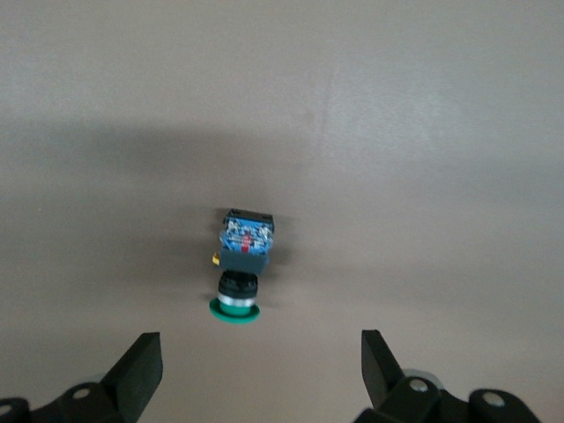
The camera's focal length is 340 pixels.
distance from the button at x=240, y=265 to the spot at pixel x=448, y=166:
0.169 m
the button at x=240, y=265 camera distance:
0.237 m
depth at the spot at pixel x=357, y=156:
0.247 m
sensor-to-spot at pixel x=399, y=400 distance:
0.098 m
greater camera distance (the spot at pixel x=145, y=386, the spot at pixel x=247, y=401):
the spot at pixel x=247, y=401
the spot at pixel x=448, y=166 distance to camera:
0.251 m
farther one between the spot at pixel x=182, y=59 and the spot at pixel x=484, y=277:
the spot at pixel x=484, y=277
